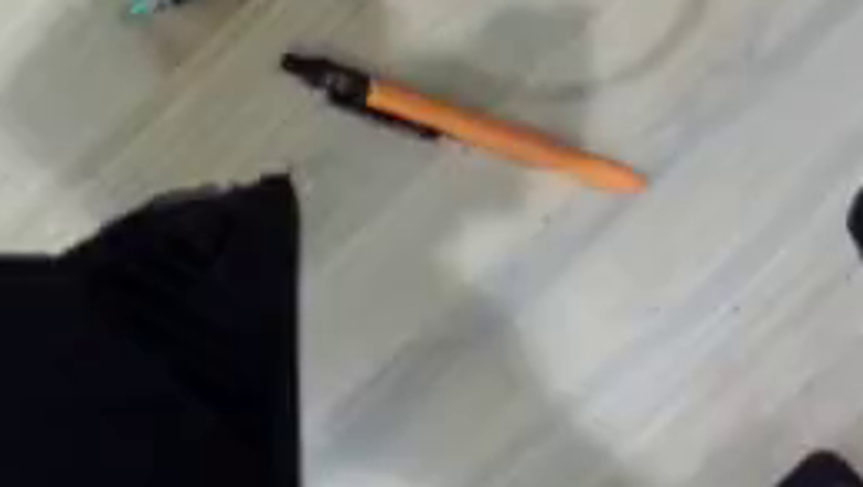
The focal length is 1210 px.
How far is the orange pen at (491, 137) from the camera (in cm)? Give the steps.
True size ≈ 14.2 cm
Endpoints: (285, 67), (641, 189)
Size in pixels = √((641 - 285)² + (189 - 67)²) = 376 px
Distance = focal length · true size / size in pixels = 1210 · 14.2 / 376 = 45.7 cm
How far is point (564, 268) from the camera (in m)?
0.465
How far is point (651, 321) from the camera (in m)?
0.472
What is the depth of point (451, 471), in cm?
47.0
